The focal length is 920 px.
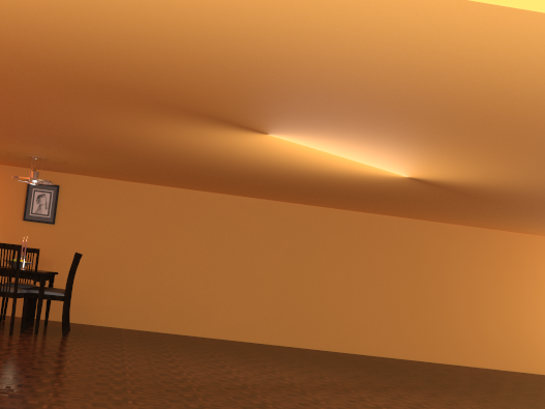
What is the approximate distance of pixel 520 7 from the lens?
121 inches

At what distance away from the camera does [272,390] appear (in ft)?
20.4

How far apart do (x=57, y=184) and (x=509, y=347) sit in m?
5.84

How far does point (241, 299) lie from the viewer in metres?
10.9

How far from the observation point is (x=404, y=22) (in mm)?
3351

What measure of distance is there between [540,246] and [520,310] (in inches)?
32.6

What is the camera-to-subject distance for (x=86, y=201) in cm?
1064

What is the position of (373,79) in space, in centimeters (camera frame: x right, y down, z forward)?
(47, -58, 428)

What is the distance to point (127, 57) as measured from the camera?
4.40 metres

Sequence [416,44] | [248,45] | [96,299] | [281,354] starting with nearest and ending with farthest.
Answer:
[416,44], [248,45], [281,354], [96,299]

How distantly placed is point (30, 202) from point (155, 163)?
2.61 m

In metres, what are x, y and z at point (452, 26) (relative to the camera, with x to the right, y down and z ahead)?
(0.64, -0.64, 3.34)

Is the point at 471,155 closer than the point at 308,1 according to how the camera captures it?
No

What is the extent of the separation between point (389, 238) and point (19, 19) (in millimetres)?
7819

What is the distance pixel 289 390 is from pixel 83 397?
73.8 inches

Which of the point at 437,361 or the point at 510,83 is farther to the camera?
the point at 437,361

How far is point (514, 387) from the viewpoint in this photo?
8931 millimetres

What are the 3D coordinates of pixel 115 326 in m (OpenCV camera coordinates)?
(-1.83, 1.42, 10.60)

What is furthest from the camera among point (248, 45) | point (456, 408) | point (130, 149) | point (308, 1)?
point (130, 149)

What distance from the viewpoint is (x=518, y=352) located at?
37.4 ft

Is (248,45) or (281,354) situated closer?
(248,45)

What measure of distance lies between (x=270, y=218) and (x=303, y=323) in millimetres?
1315

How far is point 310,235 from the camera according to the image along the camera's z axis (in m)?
11.1
